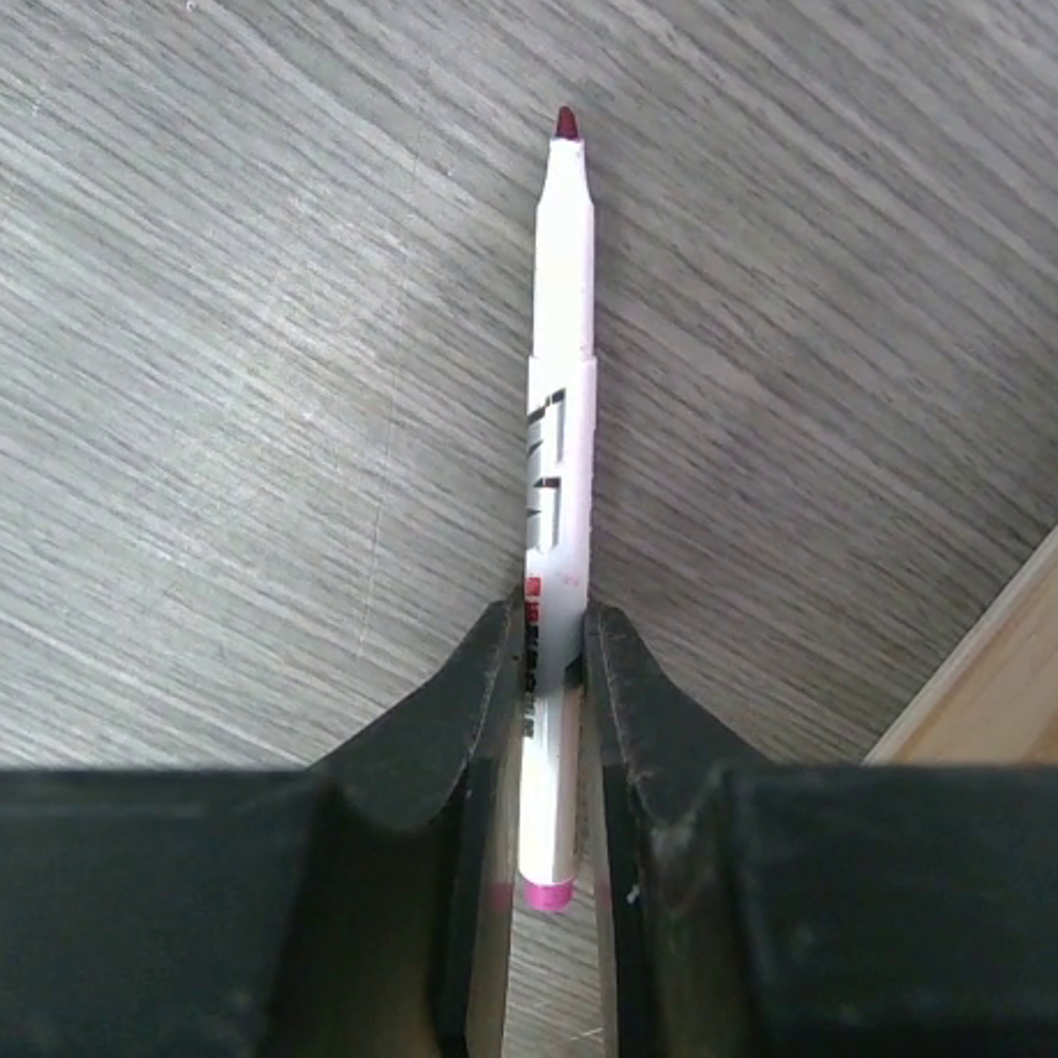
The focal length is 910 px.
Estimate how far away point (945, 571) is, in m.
0.15
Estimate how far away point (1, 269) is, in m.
0.13
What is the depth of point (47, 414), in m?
0.13
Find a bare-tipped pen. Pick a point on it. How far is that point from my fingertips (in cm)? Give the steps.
Where the fingertips would meet: at (554, 623), depth ≈ 14.9 cm
Bare-tipped pen: at (562, 343), depth ≈ 12.9 cm
Forward = object depth - fingertip depth = 12.9 - 14.9 = -2.0 cm
Right of the fingertips ≈ 0.1 cm
Down from the fingertips ≈ -4.2 cm
Distance = √(forward² + right² + down²) = √((-2.0)² + 0.1² + (-4.2)²) = 4.7 cm
